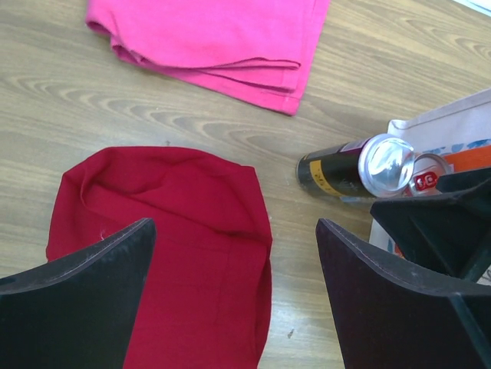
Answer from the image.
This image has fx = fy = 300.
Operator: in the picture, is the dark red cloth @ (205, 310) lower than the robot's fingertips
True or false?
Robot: True
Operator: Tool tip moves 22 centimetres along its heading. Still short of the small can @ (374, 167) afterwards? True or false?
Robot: False
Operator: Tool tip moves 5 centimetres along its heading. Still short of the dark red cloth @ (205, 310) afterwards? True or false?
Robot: False
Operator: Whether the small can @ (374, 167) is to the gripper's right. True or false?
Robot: True
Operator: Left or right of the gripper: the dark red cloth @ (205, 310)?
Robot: Left
